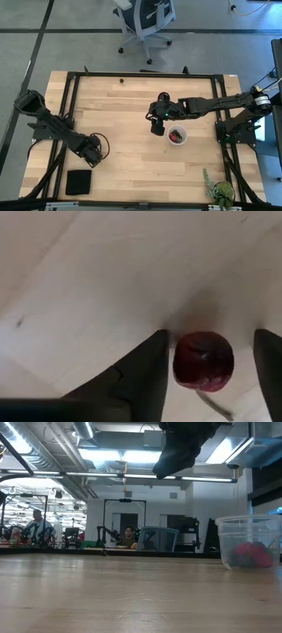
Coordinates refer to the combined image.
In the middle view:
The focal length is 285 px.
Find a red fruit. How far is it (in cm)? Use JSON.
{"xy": [203, 361], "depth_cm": 9.6}
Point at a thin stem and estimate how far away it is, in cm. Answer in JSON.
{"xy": [215, 407], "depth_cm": 12.5}
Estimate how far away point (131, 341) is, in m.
0.11
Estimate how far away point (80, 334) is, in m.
0.11
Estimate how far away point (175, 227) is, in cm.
9.3
